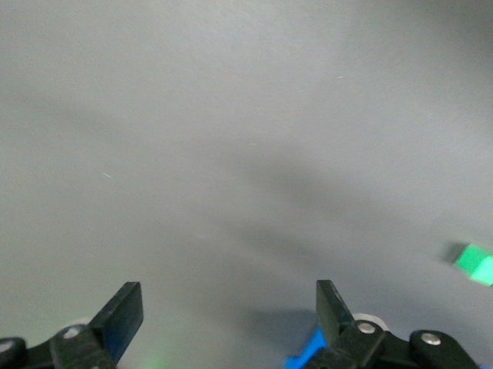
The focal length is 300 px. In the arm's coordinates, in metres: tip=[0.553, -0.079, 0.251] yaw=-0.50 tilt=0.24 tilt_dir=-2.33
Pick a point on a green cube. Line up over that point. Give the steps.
Green cube: at (476, 264)
Where the gripper would land: (252, 173)
Gap right in the image ≈ 0.310 m
Gap up in the image ≈ -0.126 m
Image right, in the arm's axes = (cos(yaw), sin(yaw)) = (cos(-0.50), sin(-0.50)) = (0.878, -0.479)
Image up, in the arm's axes = (-sin(yaw), cos(yaw)) = (0.479, 0.878)
Move = gap right × image right + gap up × image up = 0.310 × (0.878, -0.479) + (-0.126) × (0.479, 0.878) = (0.212, -0.259) m
Target = tip + move = (0.553, -0.079) + (0.212, -0.259) = (0.765, -0.338) m
Length of the move = √(0.212² + (-0.259)²) = 0.335 m
Lined up before the move (within 0.02 m)? 0.335 ≥ 0.02, so no
